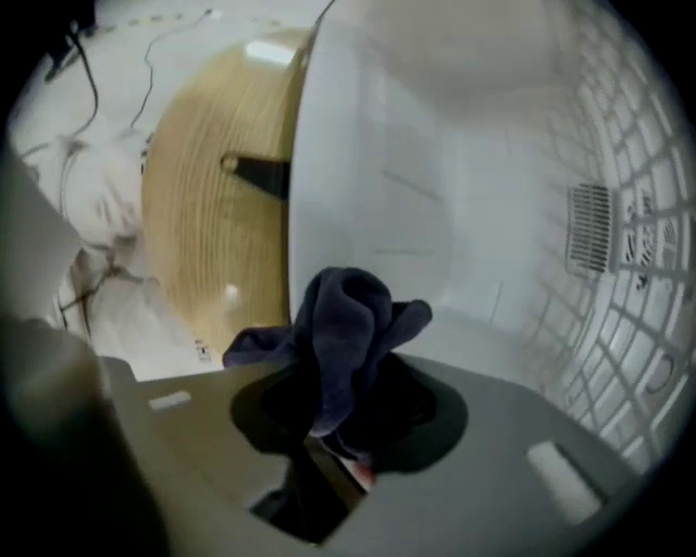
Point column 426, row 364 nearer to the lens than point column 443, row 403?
no
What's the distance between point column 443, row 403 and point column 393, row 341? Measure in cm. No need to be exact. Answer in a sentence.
They're about 4 centimeters apart.
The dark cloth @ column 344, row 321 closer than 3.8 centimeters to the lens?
no
